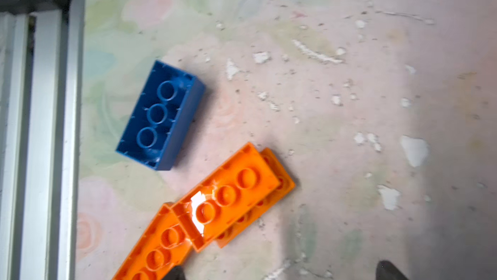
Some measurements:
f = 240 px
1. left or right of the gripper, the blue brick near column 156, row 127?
left
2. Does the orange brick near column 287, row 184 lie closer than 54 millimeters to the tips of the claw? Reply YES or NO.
NO
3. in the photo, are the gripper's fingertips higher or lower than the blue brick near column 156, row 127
lower
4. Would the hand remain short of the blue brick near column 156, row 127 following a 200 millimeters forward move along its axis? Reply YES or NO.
NO
